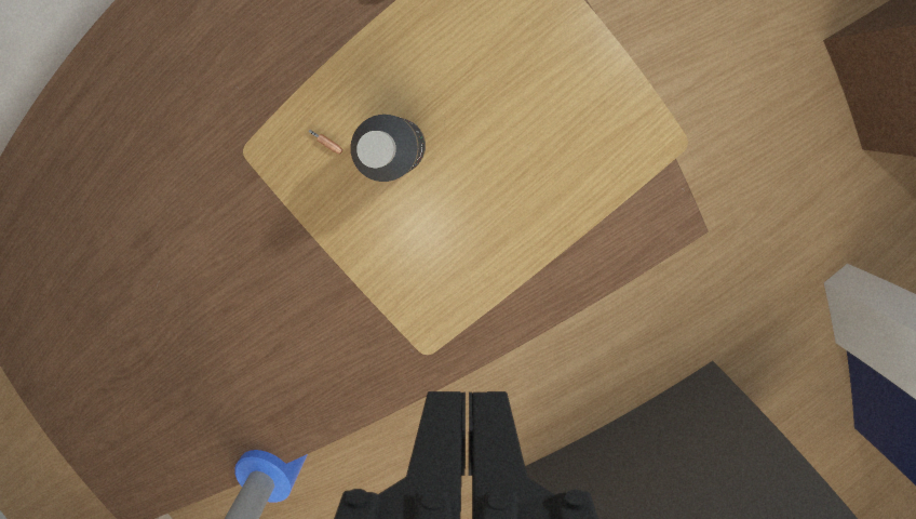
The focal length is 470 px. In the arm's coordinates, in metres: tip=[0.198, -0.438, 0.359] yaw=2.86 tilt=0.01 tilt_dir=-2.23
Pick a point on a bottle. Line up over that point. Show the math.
Bottle: pixel (387, 147)
Spot straight below the gripper: (466, 208)
Gap right in the image ≈ -0.061 m
Gap up in the image ≈ 0.069 m
Image right, in the arm's axes = (cos(yaw), sin(yaw)) = (cos(2.86), sin(2.86)) = (-0.961, 0.278)
Image up, in the arm's axes = (-sin(yaw), cos(yaw)) = (-0.278, -0.961)
Move = gap right * image right + gap up * image up = -0.061 * (-0.961, 0.278) + 0.069 * (-0.278, -0.961) = (0.039, -0.083) m
New position = tip + move = (0.198, -0.438) + (0.039, -0.083) = (0.237, -0.521) m
Length of the move = sqrt(0.039^2 + (-0.083)^2) = 0.092 m
Lined up before moving (within 0.02 m)? 0.092 >= 0.02, so no
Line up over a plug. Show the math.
Plug: pixel (327, 143)
Spot straight below the gripper: (466, 208)
Gap right in the image ≈ -0.146 m
Gap up in the image ≈ 0.074 m
Image right, in the arm's axes = (cos(yaw), sin(yaw)) = (cos(2.86), sin(2.86)) = (-0.961, 0.278)
Image up, in the arm's axes = (-sin(yaw), cos(yaw)) = (-0.278, -0.961)
Move = gap right * image right + gap up * image up = -0.146 * (-0.961, 0.278) + 0.074 * (-0.278, -0.961) = (0.120, -0.112) m
New position = tip + move = (0.198, -0.438) + (0.120, -0.112) = (0.318, -0.550) m
Length of the move = sqrt(0.120^2 + (-0.112)^2) = 0.164 m
Lined up before moving (within 0.02 m)? 0.164 >= 0.02, so no
